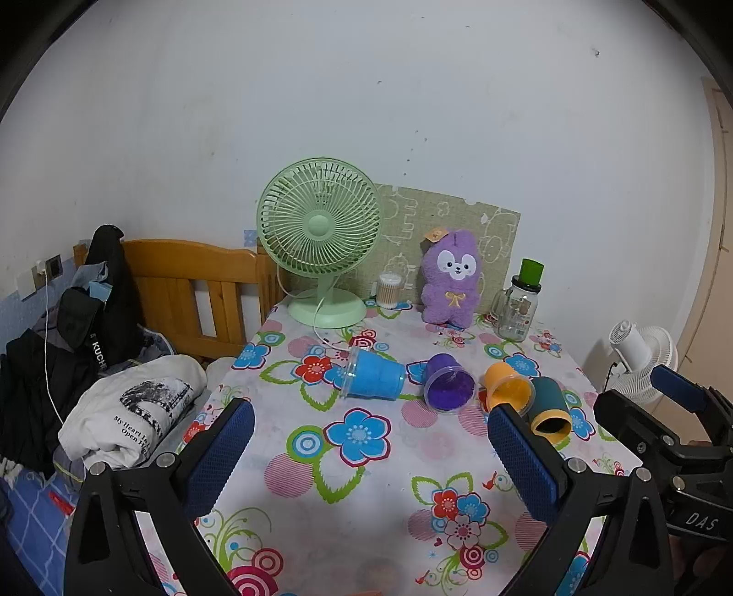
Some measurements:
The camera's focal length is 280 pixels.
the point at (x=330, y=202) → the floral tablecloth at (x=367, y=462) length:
38 cm.
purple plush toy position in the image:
(x=451, y=277)
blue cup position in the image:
(x=373, y=374)
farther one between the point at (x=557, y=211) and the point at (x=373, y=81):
The point at (x=557, y=211).
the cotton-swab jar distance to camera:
66 cm.
